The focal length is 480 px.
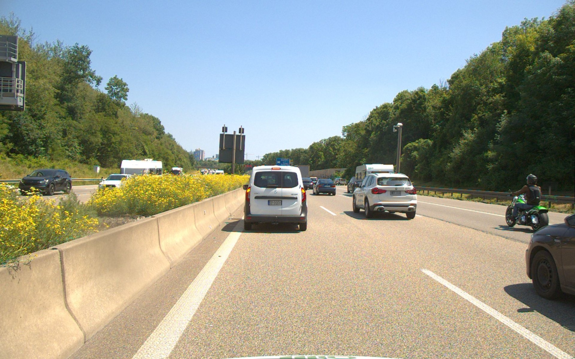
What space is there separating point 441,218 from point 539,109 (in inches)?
1024

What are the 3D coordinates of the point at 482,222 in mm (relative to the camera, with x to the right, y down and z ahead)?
(6690, 1545, 17051)

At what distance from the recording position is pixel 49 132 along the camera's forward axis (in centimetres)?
6776

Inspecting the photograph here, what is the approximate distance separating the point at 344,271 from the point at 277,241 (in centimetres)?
363

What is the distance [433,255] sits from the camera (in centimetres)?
961

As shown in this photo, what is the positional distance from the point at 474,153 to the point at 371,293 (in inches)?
1948

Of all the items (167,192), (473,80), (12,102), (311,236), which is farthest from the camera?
(473,80)

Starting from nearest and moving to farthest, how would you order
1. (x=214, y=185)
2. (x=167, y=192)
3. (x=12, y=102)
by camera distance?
(x=167, y=192)
(x=214, y=185)
(x=12, y=102)

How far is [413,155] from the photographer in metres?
79.7

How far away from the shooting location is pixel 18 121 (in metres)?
60.3

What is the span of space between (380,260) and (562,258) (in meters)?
3.43

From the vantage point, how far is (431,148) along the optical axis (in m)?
74.1

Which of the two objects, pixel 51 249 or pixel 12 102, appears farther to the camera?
pixel 12 102

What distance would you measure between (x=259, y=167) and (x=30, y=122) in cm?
6130

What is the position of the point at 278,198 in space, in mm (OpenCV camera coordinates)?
(-350, 562, 12893)

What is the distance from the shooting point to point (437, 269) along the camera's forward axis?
27.0 feet

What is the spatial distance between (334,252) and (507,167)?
41.0 metres

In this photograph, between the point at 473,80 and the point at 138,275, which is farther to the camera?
the point at 473,80

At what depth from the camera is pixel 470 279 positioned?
24.2ft

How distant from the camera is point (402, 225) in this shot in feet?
51.3

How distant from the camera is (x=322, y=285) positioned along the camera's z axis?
683 centimetres

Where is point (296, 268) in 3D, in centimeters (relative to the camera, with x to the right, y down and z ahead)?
(6, 146, 806)

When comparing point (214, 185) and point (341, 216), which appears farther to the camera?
point (341, 216)
